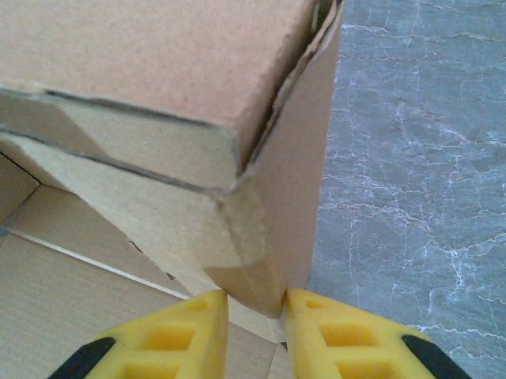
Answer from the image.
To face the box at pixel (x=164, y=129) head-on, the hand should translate 14 mm left and 60 mm up.
